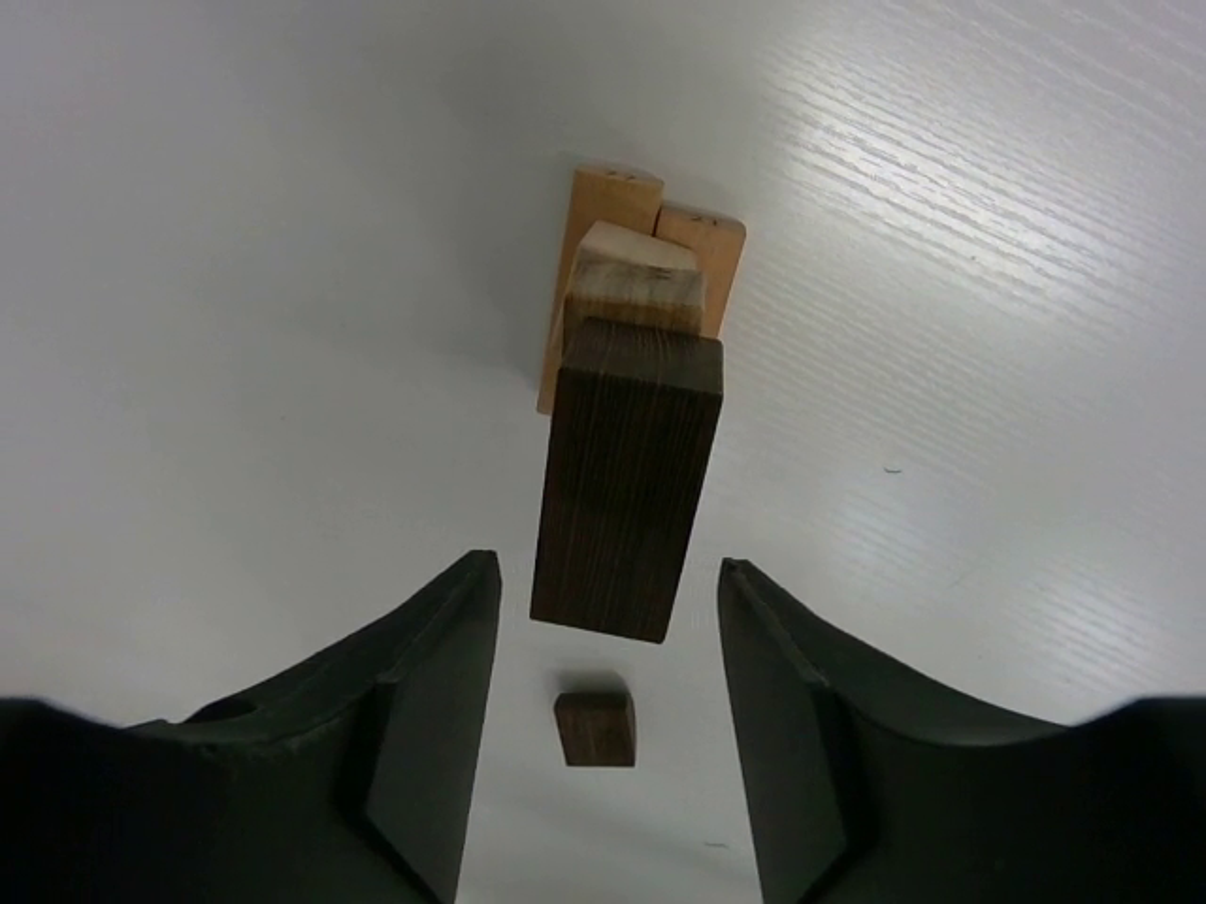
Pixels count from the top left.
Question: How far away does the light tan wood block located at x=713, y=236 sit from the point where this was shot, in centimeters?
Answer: 20.6

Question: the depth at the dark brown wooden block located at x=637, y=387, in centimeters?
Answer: 13.2

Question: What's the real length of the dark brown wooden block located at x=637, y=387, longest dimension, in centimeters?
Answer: 6.5

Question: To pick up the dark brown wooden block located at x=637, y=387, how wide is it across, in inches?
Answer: 1.1

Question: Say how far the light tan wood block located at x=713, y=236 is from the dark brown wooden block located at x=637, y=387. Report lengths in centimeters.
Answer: 9.2

